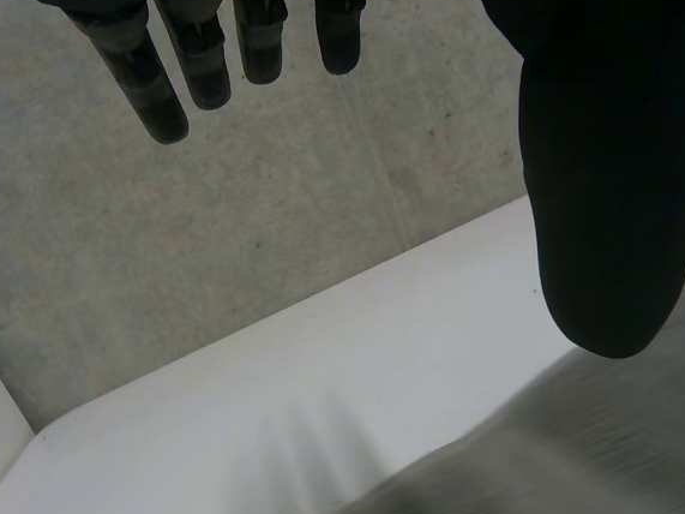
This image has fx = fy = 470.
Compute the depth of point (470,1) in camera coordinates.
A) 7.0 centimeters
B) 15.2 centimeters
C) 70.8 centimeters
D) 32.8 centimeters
C
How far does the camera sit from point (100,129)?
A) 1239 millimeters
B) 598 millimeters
B
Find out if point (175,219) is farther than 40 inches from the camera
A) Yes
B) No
B
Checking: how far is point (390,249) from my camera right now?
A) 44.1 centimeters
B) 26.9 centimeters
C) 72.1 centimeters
C
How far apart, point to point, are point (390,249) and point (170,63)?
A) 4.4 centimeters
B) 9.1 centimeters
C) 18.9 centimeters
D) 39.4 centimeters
D
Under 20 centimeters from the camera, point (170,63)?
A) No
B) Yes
A
